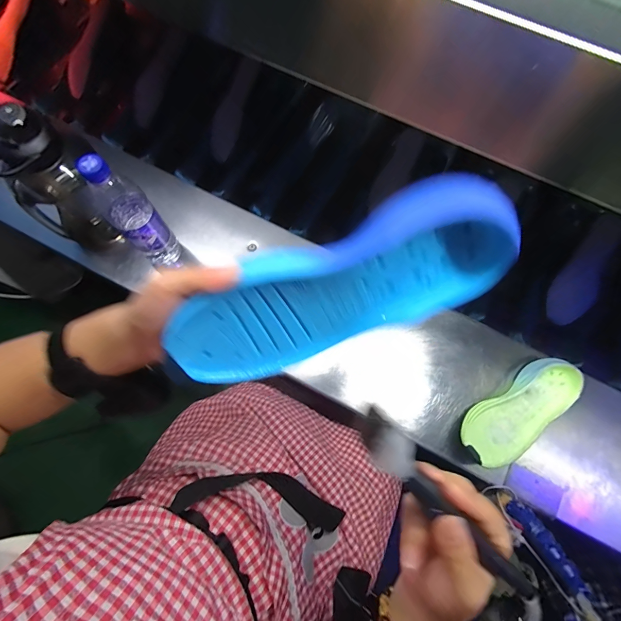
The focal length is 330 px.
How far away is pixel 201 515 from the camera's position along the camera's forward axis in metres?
0.35

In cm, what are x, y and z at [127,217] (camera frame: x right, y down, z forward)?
(-28.9, -14.8, 51.8)

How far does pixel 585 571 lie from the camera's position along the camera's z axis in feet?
2.53

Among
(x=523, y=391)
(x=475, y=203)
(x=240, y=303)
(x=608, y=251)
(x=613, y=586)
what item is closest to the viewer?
(x=475, y=203)

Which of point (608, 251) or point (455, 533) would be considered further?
point (608, 251)

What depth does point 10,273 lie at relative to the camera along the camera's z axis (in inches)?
43.58

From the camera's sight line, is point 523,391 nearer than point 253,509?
No

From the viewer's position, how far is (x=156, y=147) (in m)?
0.73

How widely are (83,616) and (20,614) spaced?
34 millimetres

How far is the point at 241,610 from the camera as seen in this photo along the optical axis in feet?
1.00

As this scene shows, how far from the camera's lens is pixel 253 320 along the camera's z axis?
25.1cm

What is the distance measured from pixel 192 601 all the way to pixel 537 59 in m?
0.77

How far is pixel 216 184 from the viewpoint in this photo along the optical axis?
716 millimetres

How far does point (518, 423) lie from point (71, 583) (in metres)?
0.57

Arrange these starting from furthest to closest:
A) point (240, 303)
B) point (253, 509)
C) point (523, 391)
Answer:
point (523, 391) > point (253, 509) > point (240, 303)

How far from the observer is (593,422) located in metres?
0.55

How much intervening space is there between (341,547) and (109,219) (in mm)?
587

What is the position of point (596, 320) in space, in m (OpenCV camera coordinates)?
(0.562, 0.020, 0.643)

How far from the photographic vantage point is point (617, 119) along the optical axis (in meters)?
0.50

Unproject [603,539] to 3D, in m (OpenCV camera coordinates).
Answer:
(0.452, 0.353, 0.504)

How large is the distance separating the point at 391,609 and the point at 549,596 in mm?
929

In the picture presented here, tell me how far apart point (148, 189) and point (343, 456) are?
60.9 centimetres

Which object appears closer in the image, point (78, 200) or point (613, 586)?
point (78, 200)
